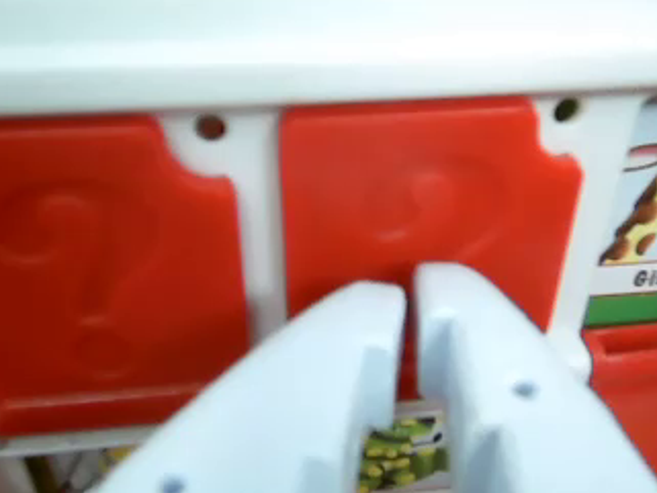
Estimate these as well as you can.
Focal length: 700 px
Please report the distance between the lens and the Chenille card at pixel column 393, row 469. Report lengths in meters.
That's 0.098 m.
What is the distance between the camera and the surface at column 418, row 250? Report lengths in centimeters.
It's about 6.7 cm away.
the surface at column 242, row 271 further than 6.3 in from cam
No
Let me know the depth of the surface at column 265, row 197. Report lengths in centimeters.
That's 6.3 cm.
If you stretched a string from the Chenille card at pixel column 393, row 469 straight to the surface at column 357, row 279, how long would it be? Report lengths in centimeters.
It's about 4.1 cm.
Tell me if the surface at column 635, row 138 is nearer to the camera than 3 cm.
No
